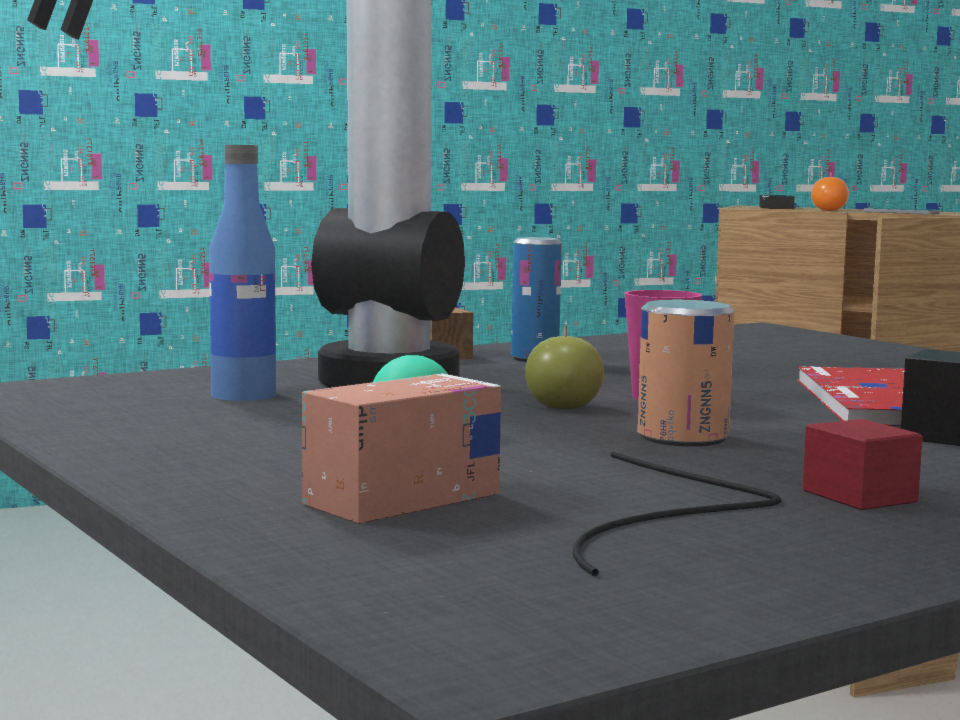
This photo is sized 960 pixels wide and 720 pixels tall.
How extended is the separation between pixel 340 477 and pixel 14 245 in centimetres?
356.2

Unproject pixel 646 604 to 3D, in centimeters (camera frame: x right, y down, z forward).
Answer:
(8.6, 12.7, 72.1)

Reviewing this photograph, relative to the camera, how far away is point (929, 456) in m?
1.083

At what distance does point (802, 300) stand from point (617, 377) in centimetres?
167.4

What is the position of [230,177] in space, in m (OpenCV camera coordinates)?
(-0.226, -0.165, 1.258)

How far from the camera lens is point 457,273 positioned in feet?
4.518

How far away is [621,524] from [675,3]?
14.061ft

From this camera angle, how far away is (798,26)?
16.714 ft

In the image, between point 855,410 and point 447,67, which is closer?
point 855,410

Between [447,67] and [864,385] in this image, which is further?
[447,67]

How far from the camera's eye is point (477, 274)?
4751mm

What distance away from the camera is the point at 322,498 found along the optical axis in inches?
35.10

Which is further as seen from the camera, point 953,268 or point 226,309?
point 953,268

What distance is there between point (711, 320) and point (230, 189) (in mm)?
458

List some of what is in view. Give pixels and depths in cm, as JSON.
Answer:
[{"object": "block", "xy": [862, 463], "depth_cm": 91.1}]

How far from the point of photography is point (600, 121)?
15.893 feet

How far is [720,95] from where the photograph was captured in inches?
197.32

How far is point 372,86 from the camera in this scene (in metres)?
1.300
